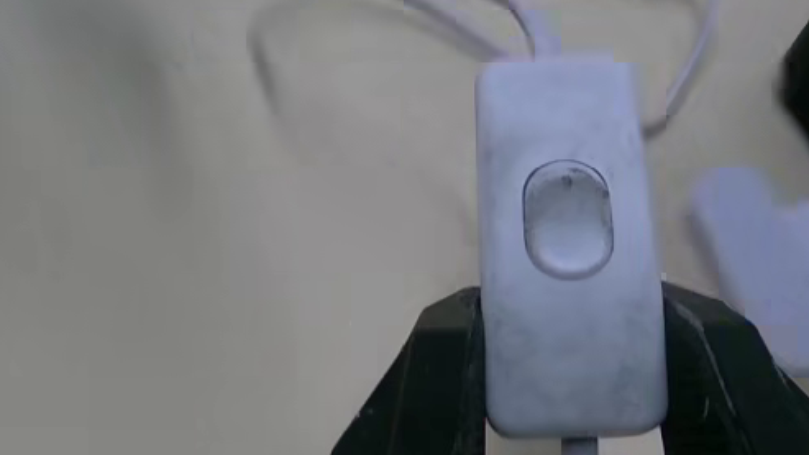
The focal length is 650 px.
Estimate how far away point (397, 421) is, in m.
0.07
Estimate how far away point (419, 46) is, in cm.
22.7
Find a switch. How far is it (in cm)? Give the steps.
Location: (566, 271)
Endpoints: (568, 161), (568, 278)
Size in pixels = 278 − 161 = 117 px
True size ≈ 1.6 cm
Depth = focal length × true size ÷ size in pixels = 650 × 1.6 ÷ 117 = 8.9 cm
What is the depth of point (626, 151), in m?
0.09
